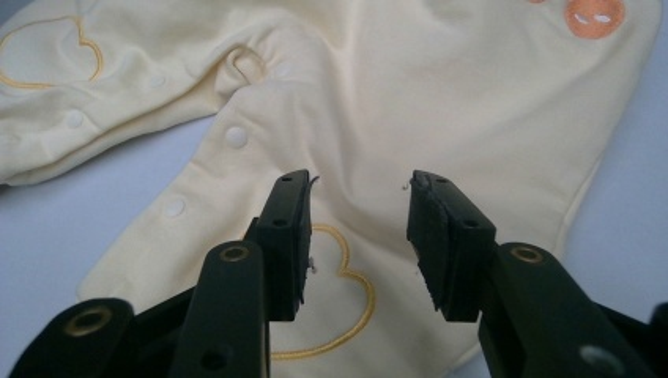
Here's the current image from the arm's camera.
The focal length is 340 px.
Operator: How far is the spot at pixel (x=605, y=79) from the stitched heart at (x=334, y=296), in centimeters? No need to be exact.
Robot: Roughly 19 cm.
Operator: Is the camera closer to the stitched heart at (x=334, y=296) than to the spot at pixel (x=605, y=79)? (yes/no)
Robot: Yes.
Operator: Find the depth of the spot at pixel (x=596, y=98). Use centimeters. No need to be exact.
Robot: That's 18 cm.
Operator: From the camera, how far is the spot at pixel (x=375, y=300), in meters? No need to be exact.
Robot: Somewhere near 0.14 m.
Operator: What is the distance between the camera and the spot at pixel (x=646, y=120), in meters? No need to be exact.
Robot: Around 0.17 m.
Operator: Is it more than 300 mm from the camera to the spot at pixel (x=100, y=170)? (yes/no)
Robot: No.
